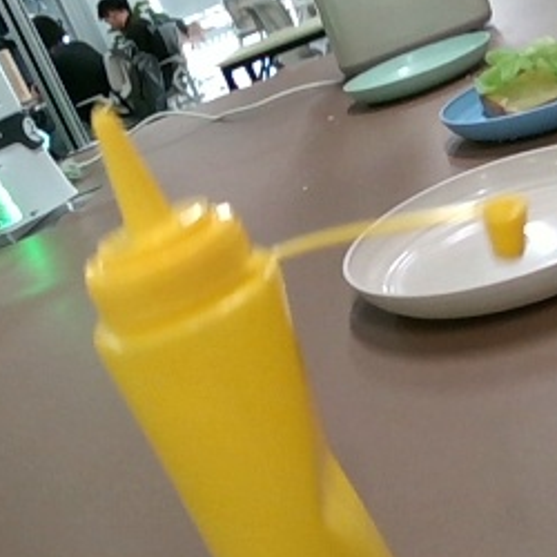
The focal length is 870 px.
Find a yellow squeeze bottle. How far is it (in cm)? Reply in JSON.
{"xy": [194, 341], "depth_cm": 18.4}
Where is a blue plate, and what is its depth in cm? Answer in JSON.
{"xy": [546, 119], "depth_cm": 67.8}
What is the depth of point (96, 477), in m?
0.439
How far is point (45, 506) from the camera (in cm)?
43.2
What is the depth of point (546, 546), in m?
0.279
